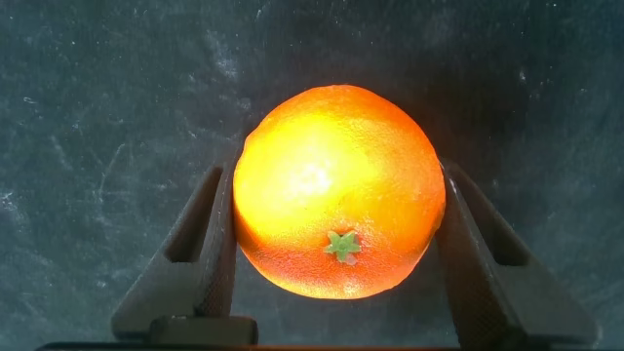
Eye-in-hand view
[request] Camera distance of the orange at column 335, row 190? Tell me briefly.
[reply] 84 mm.
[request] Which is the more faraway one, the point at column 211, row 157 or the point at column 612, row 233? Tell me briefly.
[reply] The point at column 612, row 233.
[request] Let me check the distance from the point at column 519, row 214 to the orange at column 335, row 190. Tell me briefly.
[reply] That's roughly 120 mm.
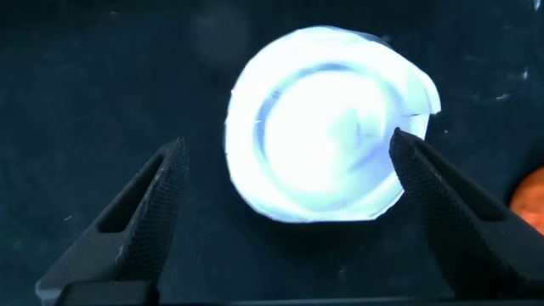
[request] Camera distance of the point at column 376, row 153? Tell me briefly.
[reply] 146 mm.
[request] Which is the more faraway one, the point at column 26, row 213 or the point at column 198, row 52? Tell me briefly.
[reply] The point at column 26, row 213.
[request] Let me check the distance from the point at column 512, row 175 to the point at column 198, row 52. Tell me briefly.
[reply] That's roughly 210 mm.
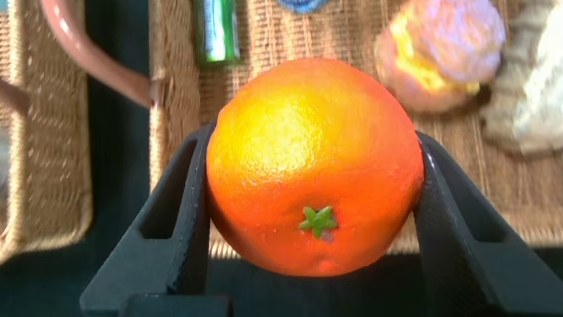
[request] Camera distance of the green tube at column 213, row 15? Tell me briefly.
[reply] 235 mm.
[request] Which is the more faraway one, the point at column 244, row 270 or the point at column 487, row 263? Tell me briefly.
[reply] The point at column 244, row 270.
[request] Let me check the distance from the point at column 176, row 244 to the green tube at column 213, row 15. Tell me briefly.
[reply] That's roughly 200 mm.
